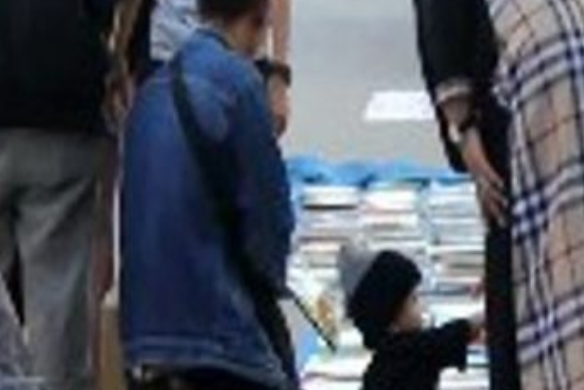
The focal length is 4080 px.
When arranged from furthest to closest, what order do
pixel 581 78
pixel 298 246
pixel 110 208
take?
pixel 298 246, pixel 110 208, pixel 581 78

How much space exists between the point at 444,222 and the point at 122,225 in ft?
17.3

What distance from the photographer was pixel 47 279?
35.0 feet

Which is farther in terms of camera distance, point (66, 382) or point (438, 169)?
point (438, 169)

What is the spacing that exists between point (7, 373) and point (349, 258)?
5.81 ft

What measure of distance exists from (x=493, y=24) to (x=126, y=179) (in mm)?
1169

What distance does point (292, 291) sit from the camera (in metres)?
11.9

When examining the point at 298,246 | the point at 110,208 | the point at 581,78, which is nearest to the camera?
the point at 581,78

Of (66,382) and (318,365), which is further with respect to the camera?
(318,365)

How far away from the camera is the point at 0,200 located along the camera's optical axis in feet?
34.8

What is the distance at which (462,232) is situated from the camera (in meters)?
15.3

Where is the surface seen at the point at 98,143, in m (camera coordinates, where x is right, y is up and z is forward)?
(-0.51, 0.13, 10.70)

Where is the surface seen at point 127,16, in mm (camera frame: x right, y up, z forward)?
(-448, 488, 11147)

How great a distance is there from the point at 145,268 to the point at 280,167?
1.43ft

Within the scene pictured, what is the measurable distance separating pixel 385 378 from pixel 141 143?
0.94 m

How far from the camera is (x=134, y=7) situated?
1126cm

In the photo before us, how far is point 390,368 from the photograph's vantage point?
9.86 metres

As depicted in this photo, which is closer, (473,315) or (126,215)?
(126,215)

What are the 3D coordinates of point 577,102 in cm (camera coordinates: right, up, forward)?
(67, 22, 953)

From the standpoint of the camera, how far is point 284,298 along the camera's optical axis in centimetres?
1071

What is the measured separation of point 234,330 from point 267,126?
525 mm

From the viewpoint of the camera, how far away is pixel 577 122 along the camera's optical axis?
9.53 metres

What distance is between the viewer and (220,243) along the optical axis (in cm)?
1023
